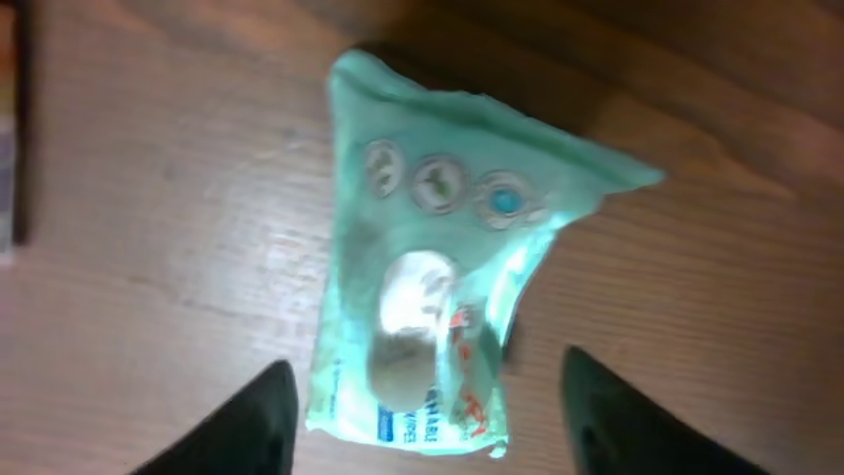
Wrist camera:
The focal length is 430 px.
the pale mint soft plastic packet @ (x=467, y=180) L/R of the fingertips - Right.
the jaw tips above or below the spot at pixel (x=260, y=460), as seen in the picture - Above.
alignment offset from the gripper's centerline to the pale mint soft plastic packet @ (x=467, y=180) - Right: 12 millimetres; up: 39 millimetres.
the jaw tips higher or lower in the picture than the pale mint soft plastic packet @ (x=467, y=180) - Lower.
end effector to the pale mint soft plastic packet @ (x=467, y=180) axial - 31 millimetres.
